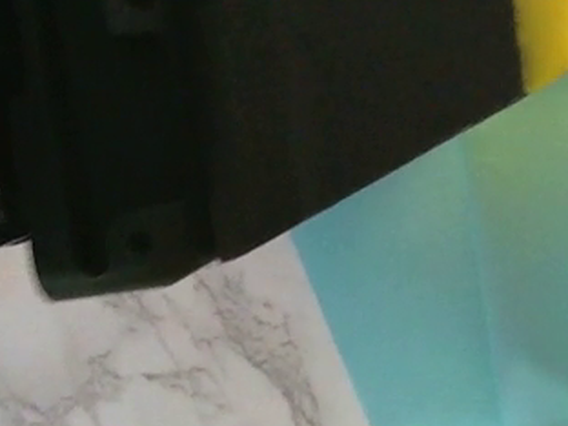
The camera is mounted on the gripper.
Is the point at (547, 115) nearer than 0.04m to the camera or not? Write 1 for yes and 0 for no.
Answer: 0
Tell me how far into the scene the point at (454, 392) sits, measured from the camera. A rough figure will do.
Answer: 0.12m
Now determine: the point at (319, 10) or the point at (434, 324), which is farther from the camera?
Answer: The point at (434, 324)
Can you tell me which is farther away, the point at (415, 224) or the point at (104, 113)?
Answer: The point at (415, 224)
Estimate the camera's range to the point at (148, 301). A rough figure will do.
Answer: 0.19m
